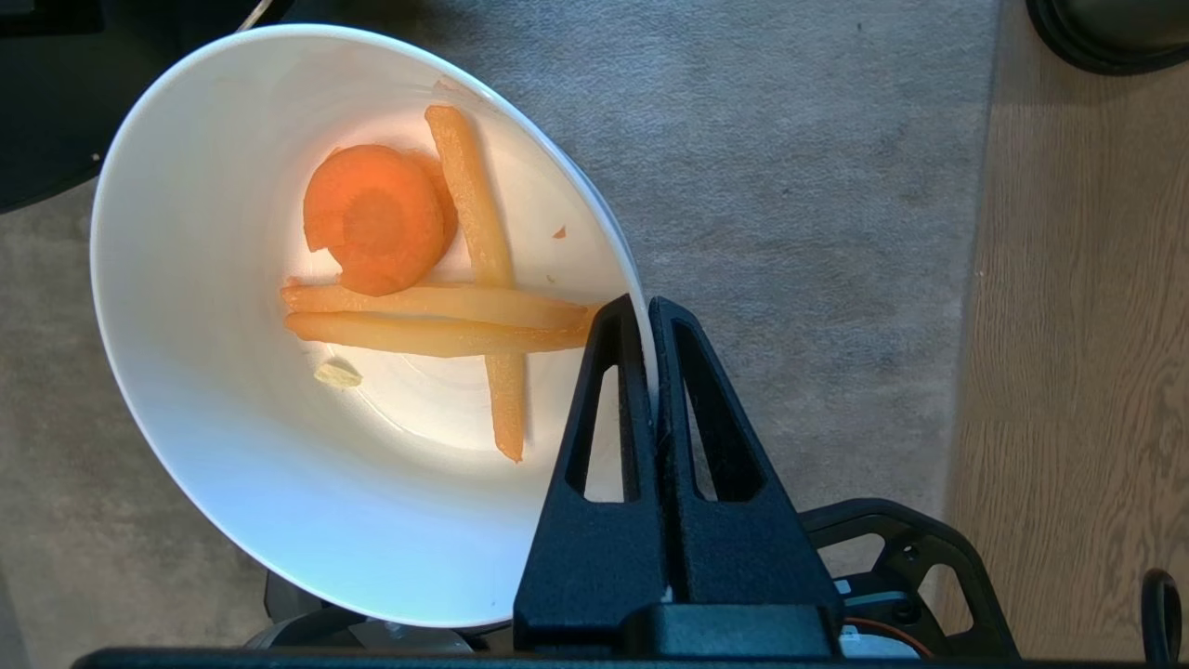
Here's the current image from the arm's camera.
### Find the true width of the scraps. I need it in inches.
The span of the scraps from edge to edge is 1.3 inches.

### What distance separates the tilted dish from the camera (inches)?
Judging by eye, the tilted dish is 5.4 inches from the camera.

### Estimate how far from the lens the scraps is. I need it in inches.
The depth of the scraps is 5.3 inches.

